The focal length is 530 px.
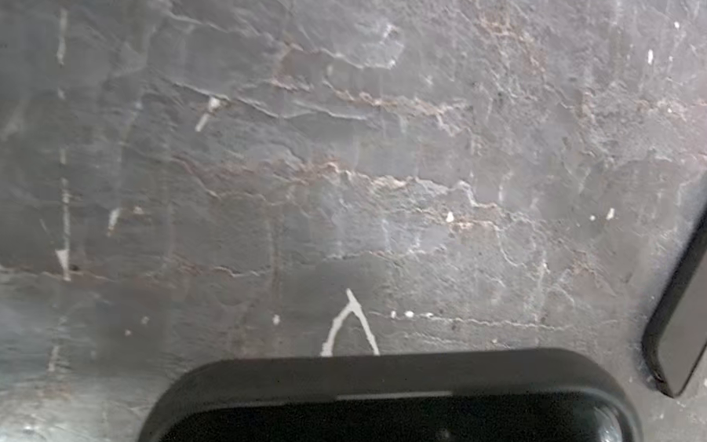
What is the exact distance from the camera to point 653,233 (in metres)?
0.28

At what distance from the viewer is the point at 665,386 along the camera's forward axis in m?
0.32

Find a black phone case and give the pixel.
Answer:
(379,370)

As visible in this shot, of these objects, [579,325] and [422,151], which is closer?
[422,151]

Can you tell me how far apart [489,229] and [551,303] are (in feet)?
0.20

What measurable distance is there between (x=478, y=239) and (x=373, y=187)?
0.177 ft

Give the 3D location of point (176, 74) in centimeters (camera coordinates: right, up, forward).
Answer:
(-3.9, 2.9, 12.6)

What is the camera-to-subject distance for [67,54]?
114 millimetres

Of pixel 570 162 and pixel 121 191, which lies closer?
pixel 121 191

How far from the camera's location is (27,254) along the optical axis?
11.3 centimetres

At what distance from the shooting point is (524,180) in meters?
0.20

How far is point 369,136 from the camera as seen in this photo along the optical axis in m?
0.16

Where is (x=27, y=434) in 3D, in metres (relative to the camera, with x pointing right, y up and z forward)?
(-0.070, -0.044, 0.116)

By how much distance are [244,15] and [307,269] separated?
62 millimetres

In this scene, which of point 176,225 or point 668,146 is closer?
point 176,225

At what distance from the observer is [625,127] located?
24.4 cm

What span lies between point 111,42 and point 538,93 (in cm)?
14.7

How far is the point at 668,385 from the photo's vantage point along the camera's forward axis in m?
0.32
